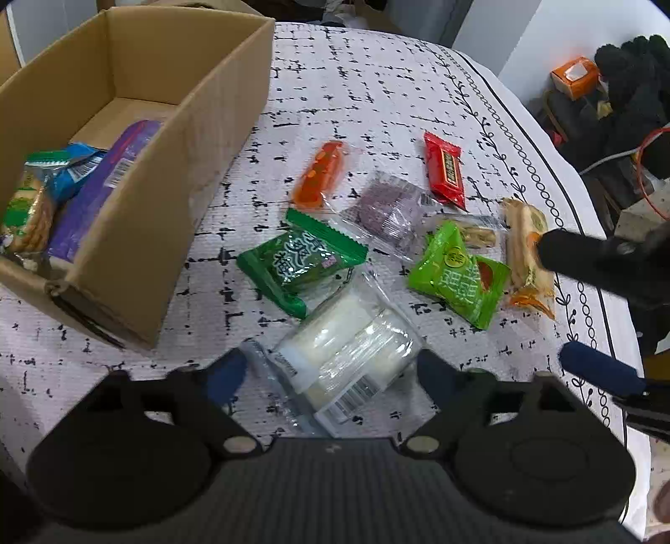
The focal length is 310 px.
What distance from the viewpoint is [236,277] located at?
0.17 m

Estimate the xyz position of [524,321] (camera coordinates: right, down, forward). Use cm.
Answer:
(13.6, 3.0, 18.9)

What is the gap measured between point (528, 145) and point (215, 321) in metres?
0.35

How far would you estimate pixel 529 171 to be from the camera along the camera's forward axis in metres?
0.26

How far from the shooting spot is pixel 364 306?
0.15m

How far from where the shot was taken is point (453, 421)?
0.07 metres

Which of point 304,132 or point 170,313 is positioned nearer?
point 170,313

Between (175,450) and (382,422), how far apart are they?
123 millimetres

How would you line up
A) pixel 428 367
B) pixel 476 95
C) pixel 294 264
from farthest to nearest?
pixel 476 95 → pixel 294 264 → pixel 428 367

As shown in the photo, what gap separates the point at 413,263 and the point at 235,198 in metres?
0.12

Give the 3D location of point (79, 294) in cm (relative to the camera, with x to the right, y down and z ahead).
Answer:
(-7.1, 0.5, 6.7)

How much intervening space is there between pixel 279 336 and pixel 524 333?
165 millimetres

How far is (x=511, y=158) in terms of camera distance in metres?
0.27

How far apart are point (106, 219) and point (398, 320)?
12.8 centimetres

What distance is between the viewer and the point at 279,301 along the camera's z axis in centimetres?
15.9

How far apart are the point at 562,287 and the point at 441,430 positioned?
22.9 cm

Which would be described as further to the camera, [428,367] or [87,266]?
[428,367]

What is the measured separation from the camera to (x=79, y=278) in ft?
0.21

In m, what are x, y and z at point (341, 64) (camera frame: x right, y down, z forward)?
(0.011, -0.235, 0.282)

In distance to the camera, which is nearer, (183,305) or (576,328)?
(183,305)

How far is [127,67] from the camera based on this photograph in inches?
6.82

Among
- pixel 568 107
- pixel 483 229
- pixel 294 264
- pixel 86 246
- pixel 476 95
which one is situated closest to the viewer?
pixel 86 246

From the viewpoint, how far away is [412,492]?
0.148ft
